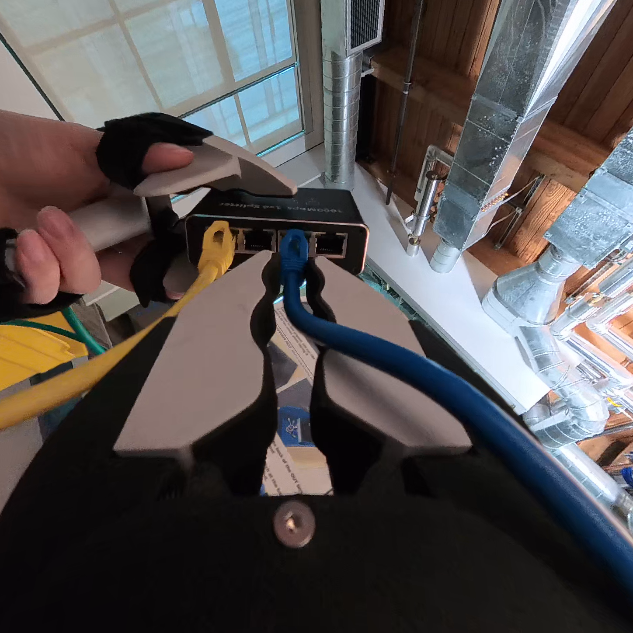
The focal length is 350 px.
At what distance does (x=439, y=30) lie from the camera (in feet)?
8.170

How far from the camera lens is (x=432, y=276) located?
321.2cm

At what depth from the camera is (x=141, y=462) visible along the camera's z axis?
6.4 cm

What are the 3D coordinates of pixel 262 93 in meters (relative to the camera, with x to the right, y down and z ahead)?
(-0.512, -2.132, 3.108)

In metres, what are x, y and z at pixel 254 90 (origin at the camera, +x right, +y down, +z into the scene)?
(-0.578, -2.114, 3.033)

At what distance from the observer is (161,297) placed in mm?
194

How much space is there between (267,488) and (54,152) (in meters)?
0.410

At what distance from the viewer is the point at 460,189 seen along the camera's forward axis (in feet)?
7.743

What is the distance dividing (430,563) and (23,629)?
1.96 inches

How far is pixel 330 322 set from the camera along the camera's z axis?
8.9 centimetres

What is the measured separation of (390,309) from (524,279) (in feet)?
9.316

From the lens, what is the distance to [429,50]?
2.659 meters

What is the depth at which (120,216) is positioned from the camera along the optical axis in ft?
0.595

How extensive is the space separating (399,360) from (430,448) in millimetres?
17

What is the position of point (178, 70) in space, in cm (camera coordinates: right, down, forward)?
(-109.8, -196.4, 254.4)

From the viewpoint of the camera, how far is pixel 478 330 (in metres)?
2.968

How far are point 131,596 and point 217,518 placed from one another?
1.2 cm
